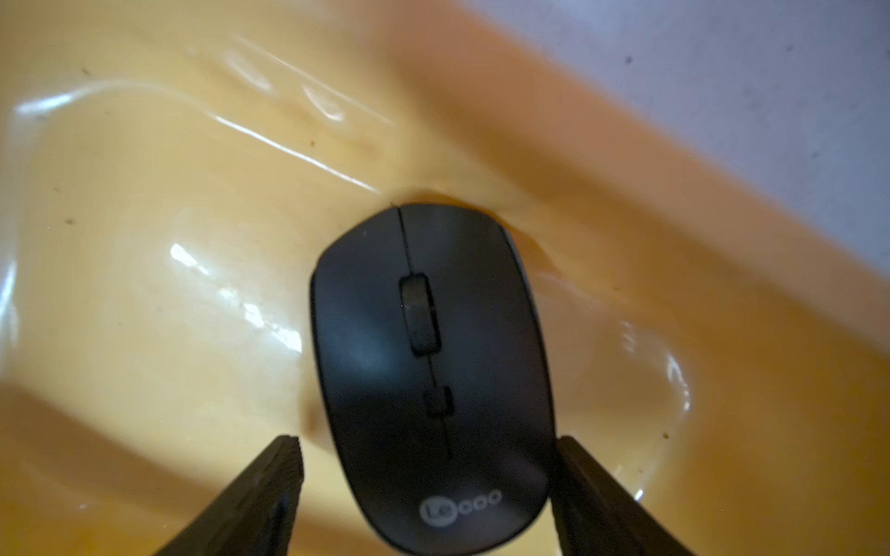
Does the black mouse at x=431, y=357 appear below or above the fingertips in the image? above
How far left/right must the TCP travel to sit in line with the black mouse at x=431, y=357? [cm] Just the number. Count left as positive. 0.2
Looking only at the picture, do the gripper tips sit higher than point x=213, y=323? no
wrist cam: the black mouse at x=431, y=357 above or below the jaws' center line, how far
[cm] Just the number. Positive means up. 3.5
